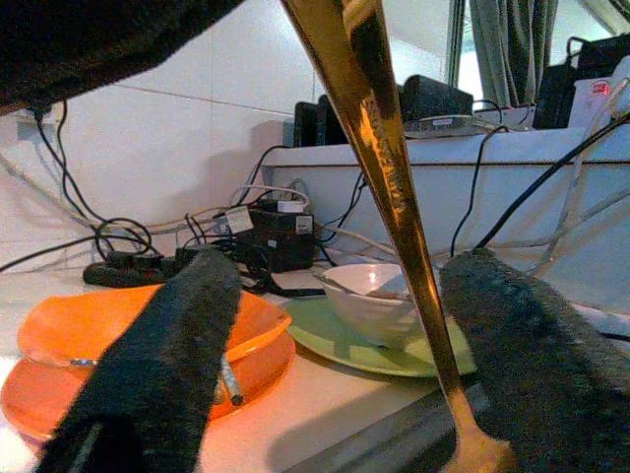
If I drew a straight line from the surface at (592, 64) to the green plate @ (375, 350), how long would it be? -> 41.0 cm
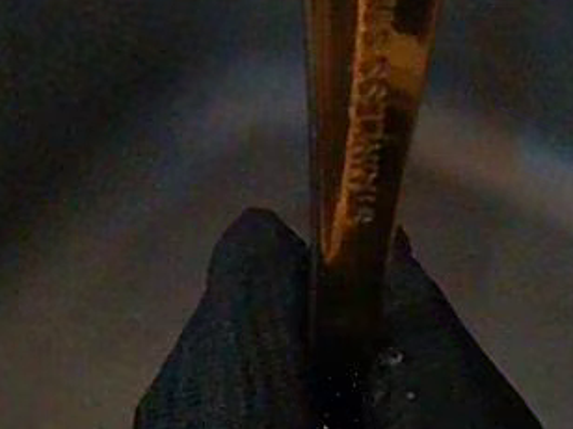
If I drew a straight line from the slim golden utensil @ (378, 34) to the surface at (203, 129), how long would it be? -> 26.5 cm
